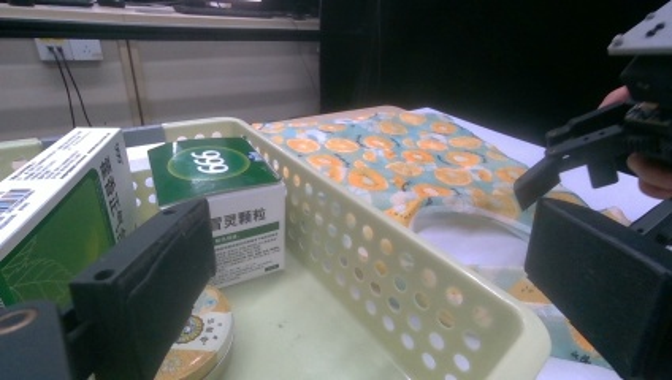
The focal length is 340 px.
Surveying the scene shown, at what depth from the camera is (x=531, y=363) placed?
11.8 cm

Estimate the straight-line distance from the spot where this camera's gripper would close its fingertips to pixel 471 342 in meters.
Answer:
0.096

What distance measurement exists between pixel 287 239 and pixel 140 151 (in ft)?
0.455

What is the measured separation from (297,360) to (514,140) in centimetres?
53.3

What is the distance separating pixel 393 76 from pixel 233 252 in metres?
1.323

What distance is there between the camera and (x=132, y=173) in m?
0.278

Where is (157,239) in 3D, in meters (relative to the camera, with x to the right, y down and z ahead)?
(-0.037, 0.010, 0.071)

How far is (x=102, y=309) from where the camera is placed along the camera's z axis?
58 millimetres

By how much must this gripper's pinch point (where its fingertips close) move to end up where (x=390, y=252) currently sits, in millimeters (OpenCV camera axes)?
(20, 28, 77)

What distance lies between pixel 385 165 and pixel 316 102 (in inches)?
60.32

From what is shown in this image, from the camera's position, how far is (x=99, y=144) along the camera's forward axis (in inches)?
8.43

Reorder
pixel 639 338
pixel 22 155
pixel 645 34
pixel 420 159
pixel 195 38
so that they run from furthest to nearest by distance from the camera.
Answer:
pixel 195 38
pixel 420 159
pixel 22 155
pixel 645 34
pixel 639 338

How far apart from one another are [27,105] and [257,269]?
134.9 centimetres

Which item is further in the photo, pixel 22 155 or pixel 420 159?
pixel 420 159

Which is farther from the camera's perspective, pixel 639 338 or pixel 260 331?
pixel 260 331

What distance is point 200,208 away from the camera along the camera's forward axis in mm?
89

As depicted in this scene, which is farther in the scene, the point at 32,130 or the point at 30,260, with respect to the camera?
the point at 32,130

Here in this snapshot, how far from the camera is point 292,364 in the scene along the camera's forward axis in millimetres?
197

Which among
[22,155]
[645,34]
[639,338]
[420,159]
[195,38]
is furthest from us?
[195,38]

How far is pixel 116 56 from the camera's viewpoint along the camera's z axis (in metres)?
1.231

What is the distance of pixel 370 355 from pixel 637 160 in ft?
0.754

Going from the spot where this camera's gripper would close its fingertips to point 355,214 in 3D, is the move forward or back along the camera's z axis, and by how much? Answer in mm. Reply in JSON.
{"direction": "forward", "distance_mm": 94}

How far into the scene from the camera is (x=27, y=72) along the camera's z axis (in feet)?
3.598

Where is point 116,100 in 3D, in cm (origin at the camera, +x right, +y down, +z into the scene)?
(-82.5, -33.7, 128.8)

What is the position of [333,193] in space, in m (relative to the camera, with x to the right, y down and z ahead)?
(-0.001, 0.003, 0.219)

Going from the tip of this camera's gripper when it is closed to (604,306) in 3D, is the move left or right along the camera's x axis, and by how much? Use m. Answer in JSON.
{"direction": "right", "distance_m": 0.044}

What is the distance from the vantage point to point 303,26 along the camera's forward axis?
4.836ft
